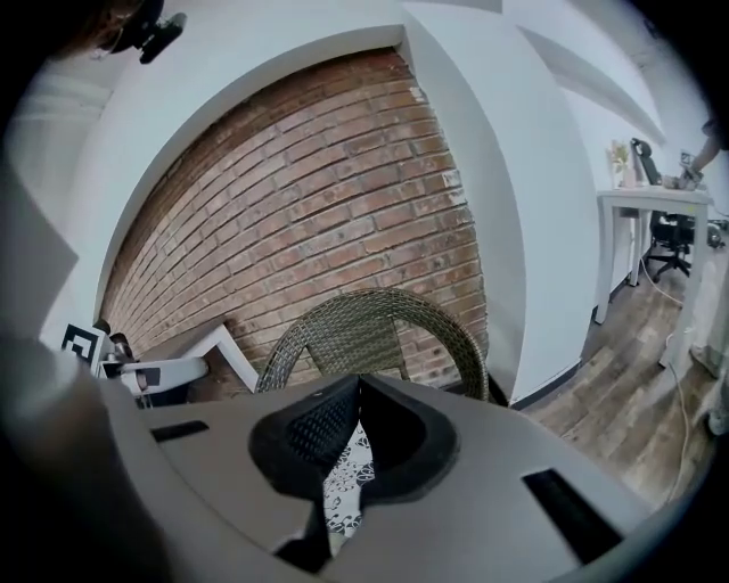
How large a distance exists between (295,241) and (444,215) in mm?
473

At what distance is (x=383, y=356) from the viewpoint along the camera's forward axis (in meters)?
0.510

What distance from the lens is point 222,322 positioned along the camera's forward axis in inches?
21.95

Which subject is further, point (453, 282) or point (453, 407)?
point (453, 282)

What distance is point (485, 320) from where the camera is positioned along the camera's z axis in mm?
587

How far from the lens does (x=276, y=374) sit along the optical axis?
424 millimetres

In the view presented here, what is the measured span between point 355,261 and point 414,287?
0.207 meters

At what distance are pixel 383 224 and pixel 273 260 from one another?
37.2cm

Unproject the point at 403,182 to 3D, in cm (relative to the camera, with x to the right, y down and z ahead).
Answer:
(11.8, -31.6, 45.4)

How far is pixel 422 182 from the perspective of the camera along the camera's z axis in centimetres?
45.2

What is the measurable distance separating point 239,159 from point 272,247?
338mm

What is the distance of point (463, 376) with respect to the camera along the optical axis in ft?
1.090

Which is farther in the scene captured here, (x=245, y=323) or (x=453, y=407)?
(x=245, y=323)

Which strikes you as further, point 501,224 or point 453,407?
point 501,224

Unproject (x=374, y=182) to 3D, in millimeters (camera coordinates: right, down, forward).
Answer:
(30, -313, 456)

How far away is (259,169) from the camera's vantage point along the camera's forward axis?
43.9 centimetres

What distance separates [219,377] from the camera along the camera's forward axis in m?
0.721
